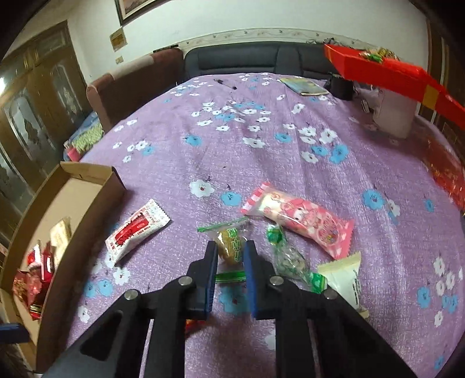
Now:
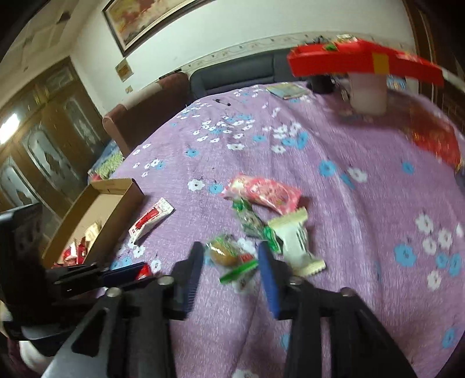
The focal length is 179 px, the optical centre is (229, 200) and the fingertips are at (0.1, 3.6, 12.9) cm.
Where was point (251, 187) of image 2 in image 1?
[294, 213]
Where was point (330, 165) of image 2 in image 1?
[377, 196]
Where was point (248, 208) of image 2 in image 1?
[285, 240]
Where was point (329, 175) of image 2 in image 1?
[375, 208]
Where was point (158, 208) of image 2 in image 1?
[147, 215]
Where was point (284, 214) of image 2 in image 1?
[336, 257]
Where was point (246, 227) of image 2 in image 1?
[289, 271]
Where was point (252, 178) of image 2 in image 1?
[289, 196]
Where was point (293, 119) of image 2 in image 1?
[324, 123]
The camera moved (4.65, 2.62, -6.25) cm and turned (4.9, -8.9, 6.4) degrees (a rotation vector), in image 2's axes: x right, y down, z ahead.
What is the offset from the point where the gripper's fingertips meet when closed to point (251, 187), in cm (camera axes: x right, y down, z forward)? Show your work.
Match in image 1: (294, 213)
Lens distortion: small
Without the rotation = (294, 213) rotated by (-4.9, 8.9, -6.4) degrees = (330, 220)
Parallax in x = 330 - 251 = 79 px
Pixels from centre = 330 - 229 = 101 px
Depth = (focal length * move right - pixels from centre * move ahead) / parallax = (179 * 4.65 - 101 * (-6.25)) / 79 = (832.35 - (-631.25)) / 79 = 1463.6 / 79 = 18.5 cm
Right of the camera = (x - centre x) * depth / focal length = (251 - 229) * 18.5 / 179 = 2.3 cm
Down from the camera = (y - centre y) * depth / focal length = (187 - 200) * 18.5 / 179 = -1.3 cm
Offset = (right, down, depth) - fingertips = (2.3, -1.3, 18.5) - (0.1, 3.6, 12.9) = (2.2, -4.9, 5.6) cm
Between the fingers? no
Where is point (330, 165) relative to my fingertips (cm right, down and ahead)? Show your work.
Match in image 1: (377, 196)
Lens distortion: too large to triangulate
Estimated depth: about 16.4 cm
Right of the camera: about 10.5 cm
Down from the camera: about -3.7 cm
Offset = (right, down, depth) - fingertips = (10.5, -3.7, 16.4) - (0.1, 3.6, 12.9) = (10.4, -7.3, 3.5) cm
Between the fingers? no
